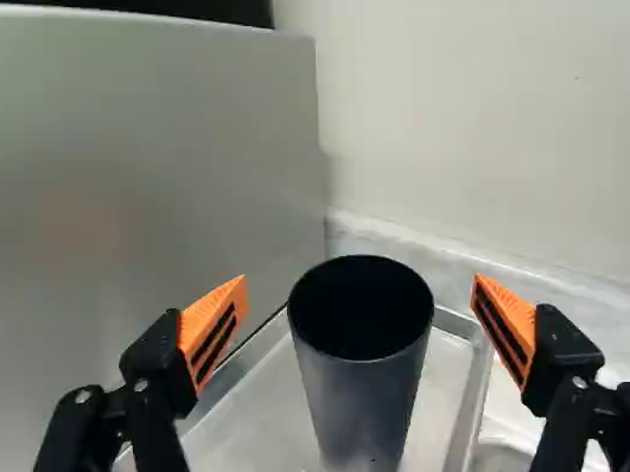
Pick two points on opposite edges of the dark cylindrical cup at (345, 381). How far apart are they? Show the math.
Actual span ≈ 16.4 cm
Edge pixels: (326, 470), (372, 256)
Apparent span = √((372 − 326)² + (470 − 256)²) = 219 px
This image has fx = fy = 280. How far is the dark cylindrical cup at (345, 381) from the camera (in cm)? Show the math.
Depth = focal length × actual span ÷ apparent span = 280 × 16.4 ÷ 219 = 21.0 cm
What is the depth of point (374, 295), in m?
0.21
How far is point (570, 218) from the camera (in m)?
0.30
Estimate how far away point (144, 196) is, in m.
0.18
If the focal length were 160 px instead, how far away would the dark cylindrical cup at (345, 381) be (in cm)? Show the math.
Depth = focal length × actual span ÷ apparent span = 160 × 16.4 ÷ 219 = 12.0 cm
